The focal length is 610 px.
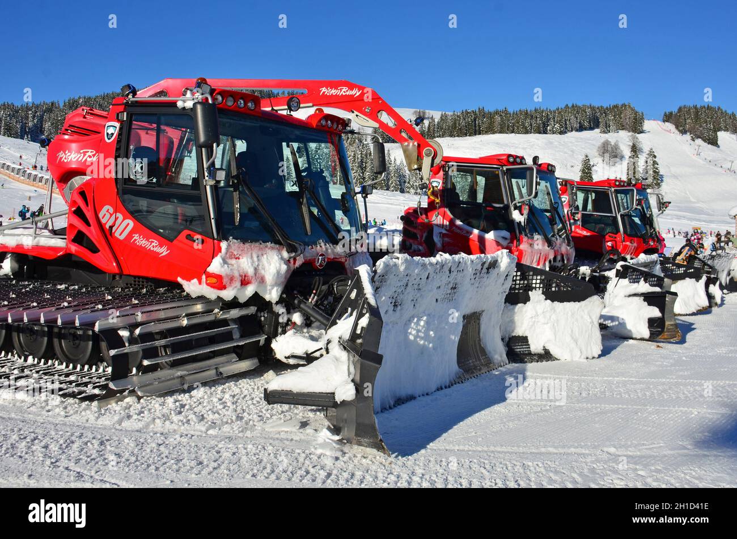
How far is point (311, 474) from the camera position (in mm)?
3080

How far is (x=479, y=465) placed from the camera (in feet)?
10.6

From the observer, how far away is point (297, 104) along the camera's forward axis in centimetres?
619

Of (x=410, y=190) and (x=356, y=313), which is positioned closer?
(x=356, y=313)

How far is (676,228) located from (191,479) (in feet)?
149

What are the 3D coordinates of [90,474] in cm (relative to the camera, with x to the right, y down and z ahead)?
(-141, 105, 309)

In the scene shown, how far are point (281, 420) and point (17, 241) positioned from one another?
13.8 feet

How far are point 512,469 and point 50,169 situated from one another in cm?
556

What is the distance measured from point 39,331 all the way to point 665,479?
16.8 feet

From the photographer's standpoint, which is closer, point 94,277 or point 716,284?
point 94,277

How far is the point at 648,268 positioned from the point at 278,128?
7.19 m

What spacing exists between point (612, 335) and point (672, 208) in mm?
59213

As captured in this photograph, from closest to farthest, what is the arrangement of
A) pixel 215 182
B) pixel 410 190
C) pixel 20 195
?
pixel 215 182
pixel 20 195
pixel 410 190

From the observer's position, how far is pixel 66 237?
584 cm

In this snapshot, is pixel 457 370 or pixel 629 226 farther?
pixel 629 226

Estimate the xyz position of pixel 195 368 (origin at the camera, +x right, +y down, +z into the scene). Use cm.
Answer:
(-130, 74, 455)

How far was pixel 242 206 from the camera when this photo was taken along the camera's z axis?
491 cm

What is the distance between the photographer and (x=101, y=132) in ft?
20.0

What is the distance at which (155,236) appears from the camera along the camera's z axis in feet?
16.3

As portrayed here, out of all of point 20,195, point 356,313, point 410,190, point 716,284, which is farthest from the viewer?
point 410,190

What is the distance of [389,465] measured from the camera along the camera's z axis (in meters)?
3.24

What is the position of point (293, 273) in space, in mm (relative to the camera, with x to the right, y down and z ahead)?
(-655, 35, 5285)

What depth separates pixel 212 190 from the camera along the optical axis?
480 centimetres
